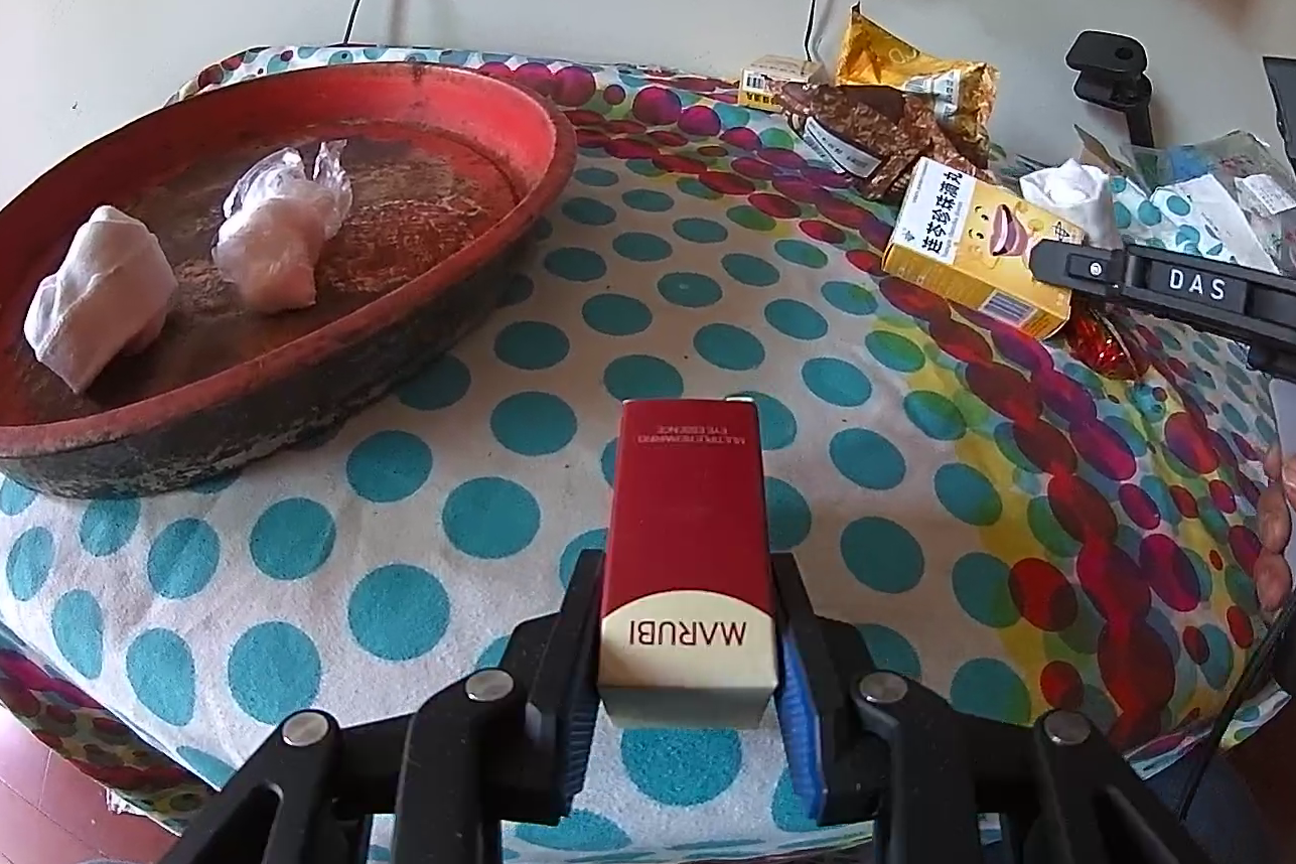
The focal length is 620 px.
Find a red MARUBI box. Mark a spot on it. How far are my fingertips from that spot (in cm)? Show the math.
Where the fingertips would meet: at (683, 564), depth ~ 13.1 cm
Red MARUBI box: at (687, 550), depth ~ 10.3 cm
Ahead = object depth - fingertip depth = 10.3 - 13.1 = -2.8 cm
Right of the fingertips ~ 0.1 cm
Down from the fingertips ~ -1.0 cm
Distance = sqrt(ahead**2 + right**2 + down**2) = sqrt((-2.8)**2 + 0.1**2 + (-1.0)**2) = 3.0 cm
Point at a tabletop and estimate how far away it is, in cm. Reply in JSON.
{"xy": [512, 352], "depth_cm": 19.1}
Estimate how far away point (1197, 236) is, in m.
0.375
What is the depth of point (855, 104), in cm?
27.3
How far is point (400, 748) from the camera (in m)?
0.068
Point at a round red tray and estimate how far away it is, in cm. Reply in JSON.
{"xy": [208, 356], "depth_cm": 16.5}
